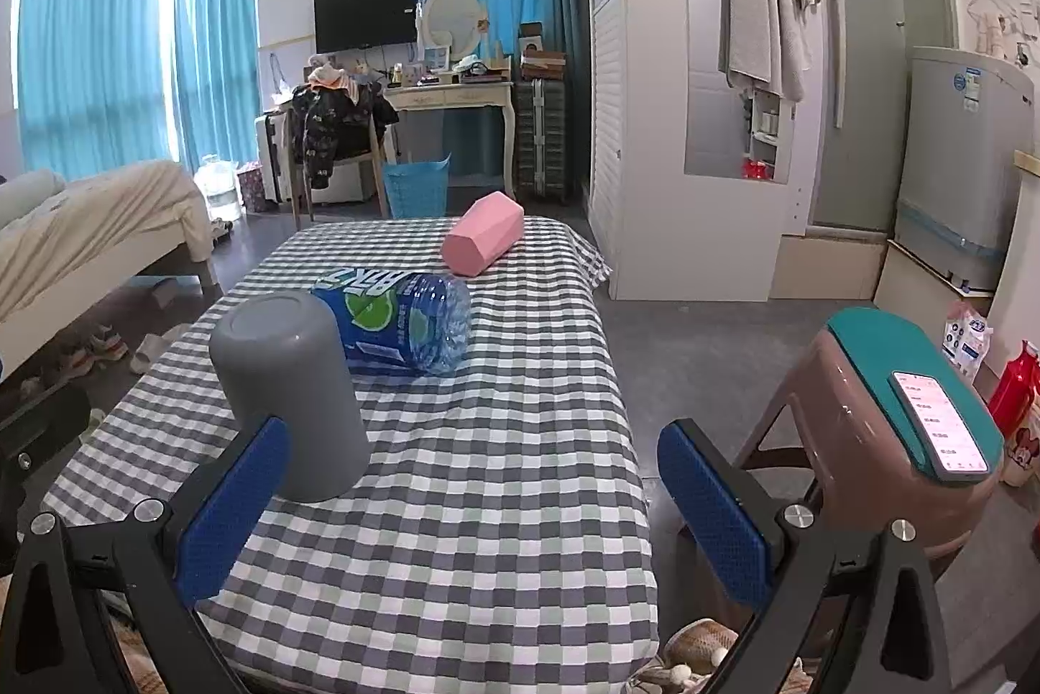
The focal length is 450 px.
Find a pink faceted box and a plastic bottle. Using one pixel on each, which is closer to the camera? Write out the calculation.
Pink faceted box: pixel (489, 226), depth ≈ 45.7 cm
Plastic bottle: pixel (397, 317), depth ≈ 28.3 cm
Compare the depths: 28.3 < 45.7
Closer to the camera: plastic bottle
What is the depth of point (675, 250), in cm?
132.3
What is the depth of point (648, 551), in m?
0.178
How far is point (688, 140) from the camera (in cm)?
118.4
